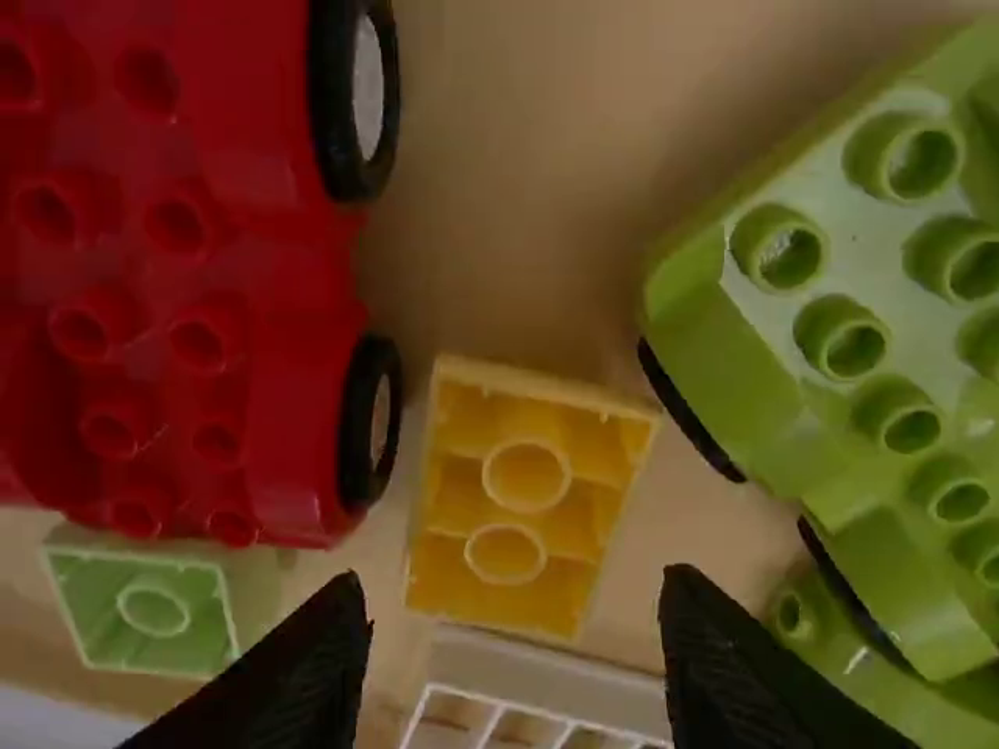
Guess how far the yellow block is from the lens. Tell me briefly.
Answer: 9.5 cm.
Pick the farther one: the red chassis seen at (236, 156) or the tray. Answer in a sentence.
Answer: It would be the tray.
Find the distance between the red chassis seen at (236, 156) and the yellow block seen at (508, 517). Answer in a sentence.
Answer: It comes to 6.1 cm.
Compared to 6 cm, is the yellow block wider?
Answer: no
